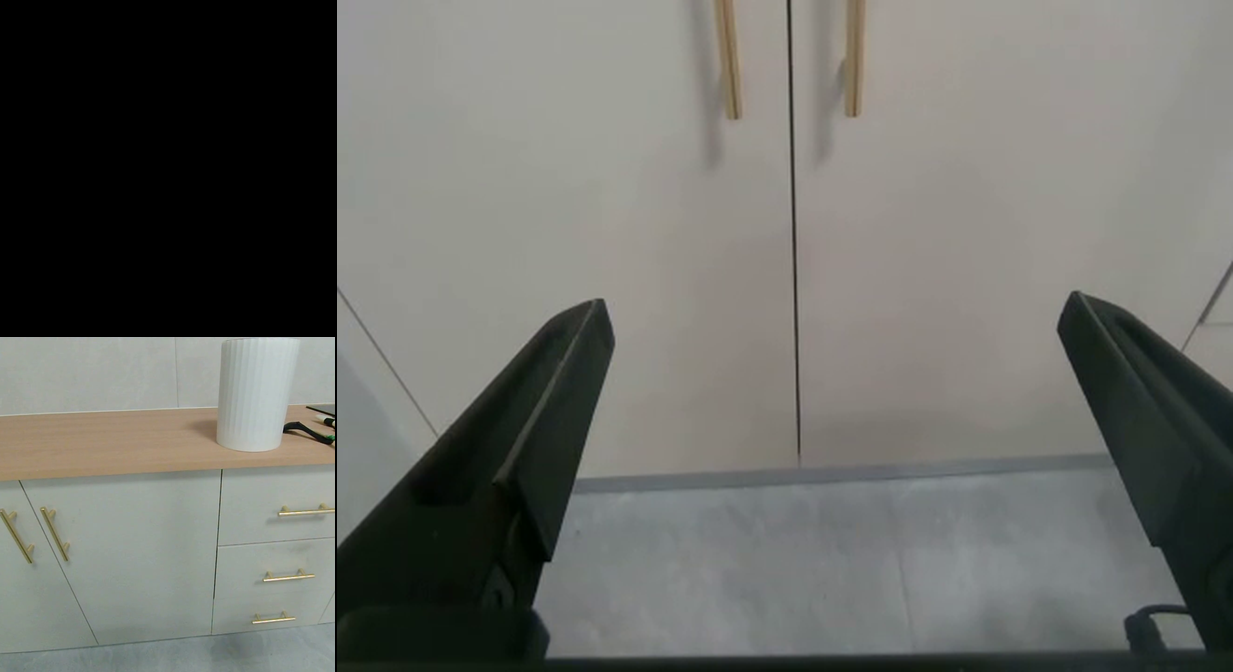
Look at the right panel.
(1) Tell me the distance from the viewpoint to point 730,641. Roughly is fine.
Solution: approximately 68 cm
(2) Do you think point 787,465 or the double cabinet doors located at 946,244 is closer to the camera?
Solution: the double cabinet doors located at 946,244
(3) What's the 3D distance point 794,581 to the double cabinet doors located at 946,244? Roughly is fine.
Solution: approximately 45 cm
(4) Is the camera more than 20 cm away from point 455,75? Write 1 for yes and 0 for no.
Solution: 1
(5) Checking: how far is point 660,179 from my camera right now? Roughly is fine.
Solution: approximately 46 cm
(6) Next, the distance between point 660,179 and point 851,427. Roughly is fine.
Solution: approximately 35 cm
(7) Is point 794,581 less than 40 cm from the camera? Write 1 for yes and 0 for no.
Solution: 0
